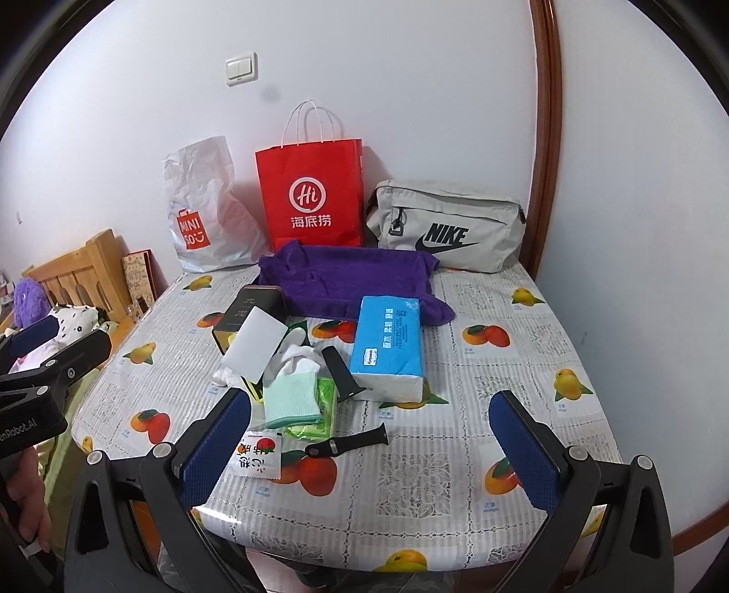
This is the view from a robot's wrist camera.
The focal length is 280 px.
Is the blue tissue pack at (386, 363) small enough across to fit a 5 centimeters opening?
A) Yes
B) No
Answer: B
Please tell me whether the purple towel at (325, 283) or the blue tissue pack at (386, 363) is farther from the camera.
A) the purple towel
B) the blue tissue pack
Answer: A
